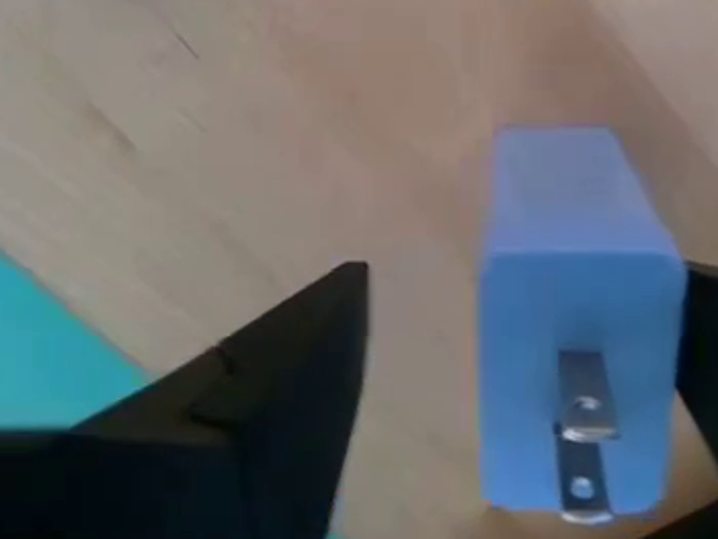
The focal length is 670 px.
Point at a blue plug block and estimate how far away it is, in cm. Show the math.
Location: (585, 273)
Edges: (480, 315), (679, 325)
Apparent span = sqrt((679 - 480)^2 + (325 - 315)^2) = 199 px
Actual span ≈ 2.6 cm
Depth = focal length * actual span / apparent span = 670 * 2.6 / 199 = 8.8 cm
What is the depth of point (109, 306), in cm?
16.1
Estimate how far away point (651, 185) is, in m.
0.14
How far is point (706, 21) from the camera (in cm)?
12.8
